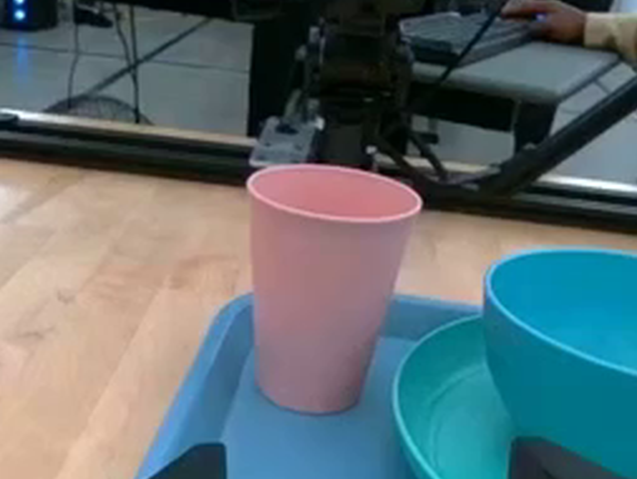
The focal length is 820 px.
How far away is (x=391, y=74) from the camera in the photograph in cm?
71.0

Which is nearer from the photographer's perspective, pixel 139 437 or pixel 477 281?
pixel 139 437

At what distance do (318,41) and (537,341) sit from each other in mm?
435

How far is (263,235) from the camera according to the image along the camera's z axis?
0.39 m

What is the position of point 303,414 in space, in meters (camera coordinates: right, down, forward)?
(-0.008, 0.091, 0.416)

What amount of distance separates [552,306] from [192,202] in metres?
0.37

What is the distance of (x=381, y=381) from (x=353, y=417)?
0.04 m

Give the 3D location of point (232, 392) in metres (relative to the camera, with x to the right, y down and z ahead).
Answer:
(-0.045, 0.081, 0.424)

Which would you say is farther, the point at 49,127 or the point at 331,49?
the point at 49,127

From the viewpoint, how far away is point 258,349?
1.395 feet

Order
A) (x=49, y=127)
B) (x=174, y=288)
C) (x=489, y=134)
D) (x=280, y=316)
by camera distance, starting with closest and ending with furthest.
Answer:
(x=280, y=316) < (x=174, y=288) < (x=49, y=127) < (x=489, y=134)

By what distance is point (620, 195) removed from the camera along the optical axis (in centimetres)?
81.5

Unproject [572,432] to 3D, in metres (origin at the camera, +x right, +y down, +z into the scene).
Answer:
(0.104, 0.079, 0.332)

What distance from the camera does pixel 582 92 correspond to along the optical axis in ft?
3.74

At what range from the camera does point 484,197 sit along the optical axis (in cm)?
76.4

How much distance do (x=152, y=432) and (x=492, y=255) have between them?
0.36 meters

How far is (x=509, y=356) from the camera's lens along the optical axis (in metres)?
0.35

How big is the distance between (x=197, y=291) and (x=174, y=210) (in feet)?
0.51

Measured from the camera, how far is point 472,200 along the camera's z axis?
762 mm

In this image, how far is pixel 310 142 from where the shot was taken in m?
0.80

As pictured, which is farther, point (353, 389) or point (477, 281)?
point (477, 281)

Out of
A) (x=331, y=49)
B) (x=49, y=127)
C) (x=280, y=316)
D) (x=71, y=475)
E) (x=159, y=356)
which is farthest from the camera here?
(x=49, y=127)

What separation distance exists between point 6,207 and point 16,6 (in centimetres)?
555.3
